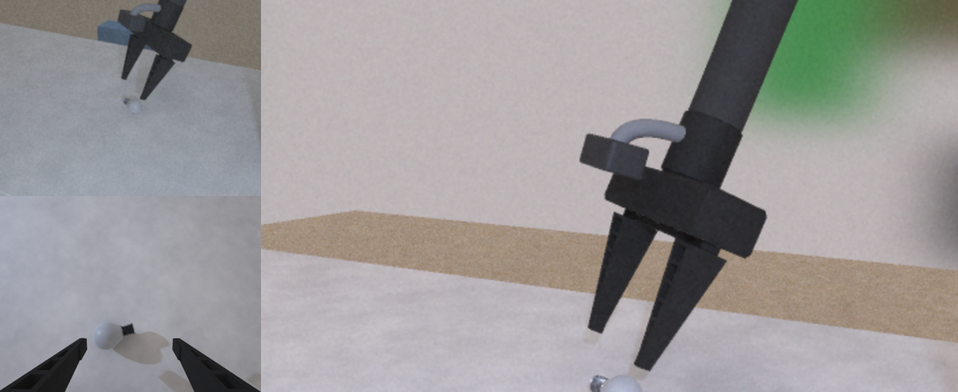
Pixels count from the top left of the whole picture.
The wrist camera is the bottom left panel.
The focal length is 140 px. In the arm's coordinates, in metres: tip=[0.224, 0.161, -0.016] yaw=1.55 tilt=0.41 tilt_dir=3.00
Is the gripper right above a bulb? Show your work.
Bulb: pixel (110, 334)
Spot straight below the gripper: (128, 339)
Error right in the picture ≈ -0.019 m
Error up in the picture ≈ 0.008 m
Picture right, in the arm's axes = (cos(yaw), sin(yaw)) = (cos(1.55), sin(1.55)) = (0.021, 1.000)
Picture up, in the arm's axes = (-sin(yaw), cos(yaw)) = (-1.000, 0.021)
Move = error right × picture right + error up × picture up = -0.019 × (0.021, 1.000) + 0.008 × (-1.000, 0.021) = (-0.008, -0.019) m
Goal = tip + move = (0.224, 0.161) + (-0.008, -0.019) = (0.216, 0.142) m
Distance to move = √((-0.008)² + (-0.019)²) = 0.021 m
Lined up (within 0.02 m)? 0.021 ≥ 0.02, so no
